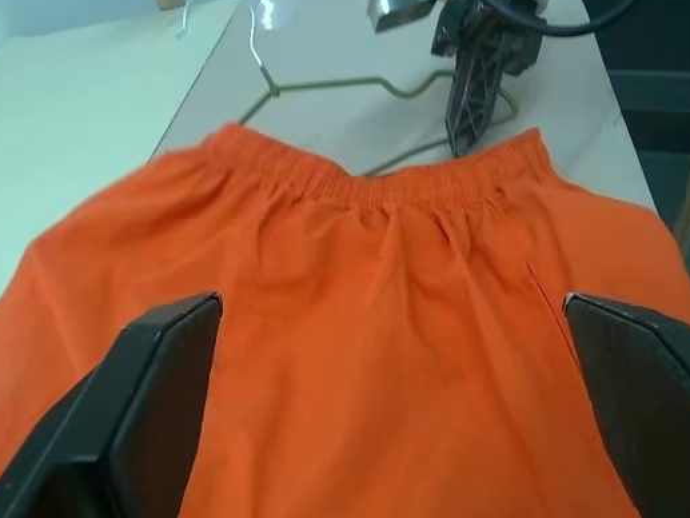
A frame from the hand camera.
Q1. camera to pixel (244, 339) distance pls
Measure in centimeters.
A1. 27.7 cm

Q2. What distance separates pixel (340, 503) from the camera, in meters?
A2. 0.216 m

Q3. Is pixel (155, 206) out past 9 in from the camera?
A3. yes

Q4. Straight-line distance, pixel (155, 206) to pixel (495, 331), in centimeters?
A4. 21.1 cm

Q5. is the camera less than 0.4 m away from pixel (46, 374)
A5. yes

